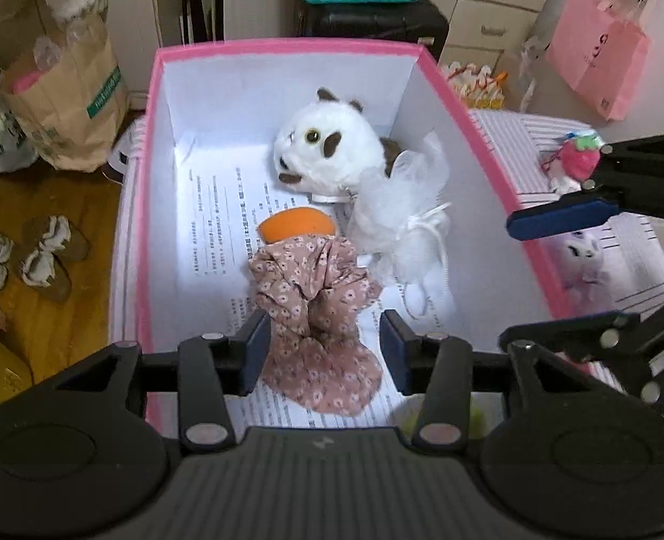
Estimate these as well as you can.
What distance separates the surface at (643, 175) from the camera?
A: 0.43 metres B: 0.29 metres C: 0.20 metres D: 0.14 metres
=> D: 0.14 metres
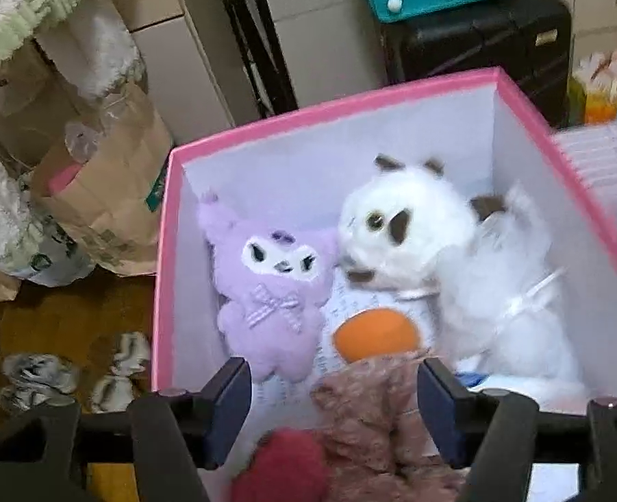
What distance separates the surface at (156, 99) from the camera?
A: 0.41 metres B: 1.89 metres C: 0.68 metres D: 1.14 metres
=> D: 1.14 metres
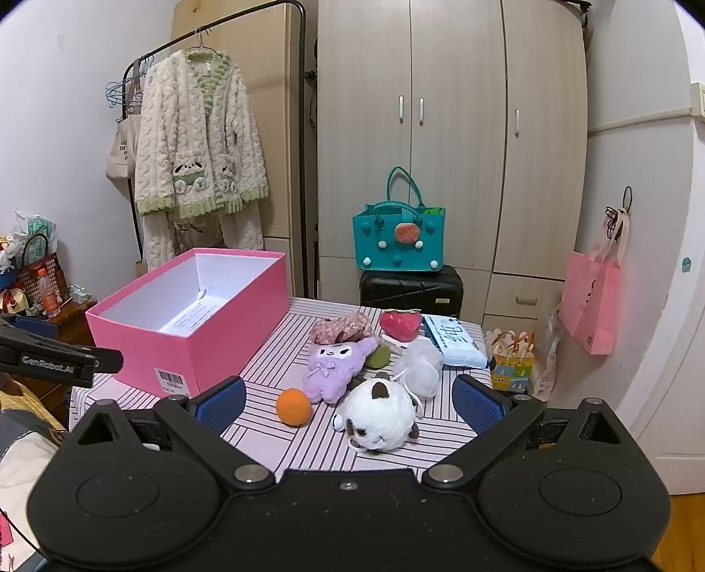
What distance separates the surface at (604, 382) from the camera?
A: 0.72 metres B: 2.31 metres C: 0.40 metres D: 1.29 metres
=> A: 0.72 metres
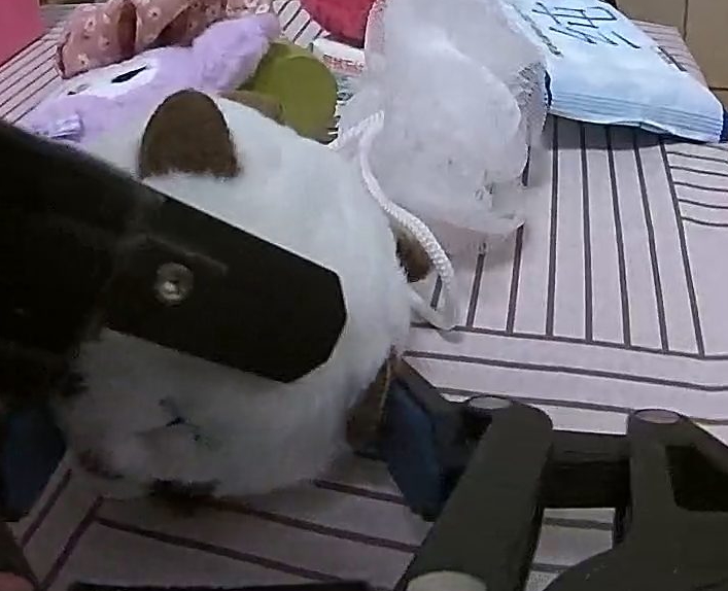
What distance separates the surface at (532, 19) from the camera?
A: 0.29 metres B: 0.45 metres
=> A: 0.29 metres
